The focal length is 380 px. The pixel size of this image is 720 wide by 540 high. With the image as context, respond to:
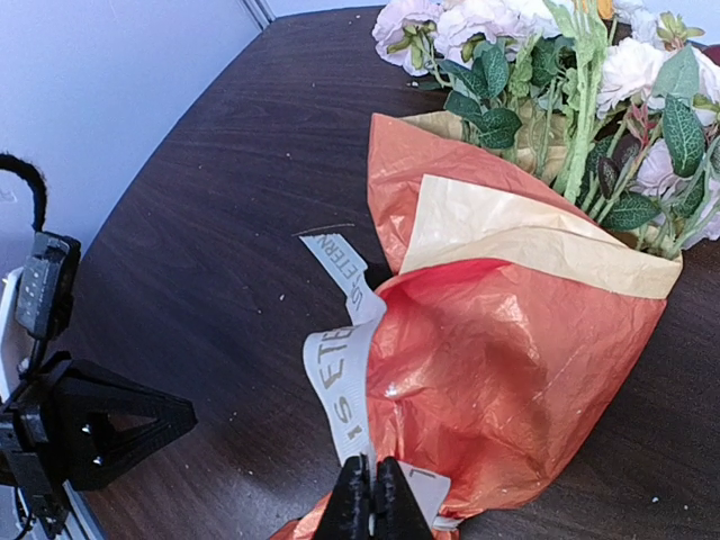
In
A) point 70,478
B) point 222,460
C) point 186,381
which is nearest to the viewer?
point 70,478

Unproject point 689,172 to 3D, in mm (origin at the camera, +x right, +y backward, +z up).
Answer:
(175, -150, 51)

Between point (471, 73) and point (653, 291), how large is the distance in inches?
7.56

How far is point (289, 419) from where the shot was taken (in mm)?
236

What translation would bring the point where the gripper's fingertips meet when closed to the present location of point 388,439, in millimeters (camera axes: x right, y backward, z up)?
(8, -61, -19)

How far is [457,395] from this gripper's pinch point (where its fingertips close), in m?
0.07

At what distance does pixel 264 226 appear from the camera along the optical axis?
0.32 m

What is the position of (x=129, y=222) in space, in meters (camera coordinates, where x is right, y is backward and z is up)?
(-0.302, -0.424, 0.058)

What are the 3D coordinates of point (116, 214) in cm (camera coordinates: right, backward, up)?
(-34.6, -45.0, 7.4)

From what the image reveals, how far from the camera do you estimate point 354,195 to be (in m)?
0.30

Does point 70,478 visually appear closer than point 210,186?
Yes

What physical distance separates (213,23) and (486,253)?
0.64 meters

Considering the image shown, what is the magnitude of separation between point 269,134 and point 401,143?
0.22 m

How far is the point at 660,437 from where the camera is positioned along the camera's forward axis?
5.97 inches

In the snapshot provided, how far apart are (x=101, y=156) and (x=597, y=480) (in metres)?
0.67

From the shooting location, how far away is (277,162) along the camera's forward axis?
0.36 metres

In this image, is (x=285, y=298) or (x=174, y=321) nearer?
(x=285, y=298)

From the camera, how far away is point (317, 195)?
12.47 inches

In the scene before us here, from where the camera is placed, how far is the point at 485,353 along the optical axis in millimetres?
148

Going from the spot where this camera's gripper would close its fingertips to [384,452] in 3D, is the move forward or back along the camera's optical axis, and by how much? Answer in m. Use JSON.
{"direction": "forward", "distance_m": 0.060}

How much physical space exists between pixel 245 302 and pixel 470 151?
0.20 meters

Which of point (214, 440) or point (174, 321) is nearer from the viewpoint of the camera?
point (214, 440)

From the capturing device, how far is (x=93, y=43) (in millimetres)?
387

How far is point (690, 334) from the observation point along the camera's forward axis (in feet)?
0.55

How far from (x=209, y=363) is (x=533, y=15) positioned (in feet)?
1.28

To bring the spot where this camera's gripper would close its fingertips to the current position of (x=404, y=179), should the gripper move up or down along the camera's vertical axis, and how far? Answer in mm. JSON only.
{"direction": "up", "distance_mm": 104}

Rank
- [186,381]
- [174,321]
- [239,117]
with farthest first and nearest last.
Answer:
[239,117] > [174,321] > [186,381]
